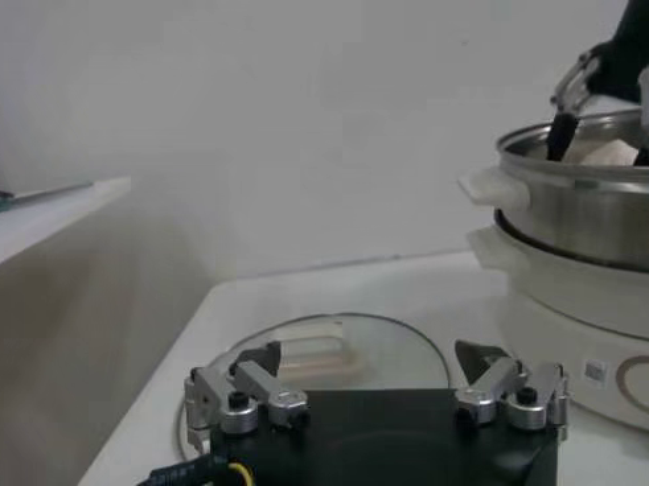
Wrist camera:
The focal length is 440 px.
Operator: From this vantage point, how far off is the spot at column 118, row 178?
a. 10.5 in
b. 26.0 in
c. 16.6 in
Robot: b
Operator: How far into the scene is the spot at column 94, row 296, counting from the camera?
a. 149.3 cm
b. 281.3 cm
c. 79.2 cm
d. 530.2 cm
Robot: c
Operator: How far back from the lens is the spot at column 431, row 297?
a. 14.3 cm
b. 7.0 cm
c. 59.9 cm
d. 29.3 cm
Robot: c
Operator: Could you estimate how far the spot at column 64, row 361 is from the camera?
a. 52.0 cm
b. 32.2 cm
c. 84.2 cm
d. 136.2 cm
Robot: c
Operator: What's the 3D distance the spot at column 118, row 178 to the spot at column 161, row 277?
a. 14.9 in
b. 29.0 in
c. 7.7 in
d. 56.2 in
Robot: c
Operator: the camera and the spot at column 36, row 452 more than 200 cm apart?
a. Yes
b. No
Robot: b
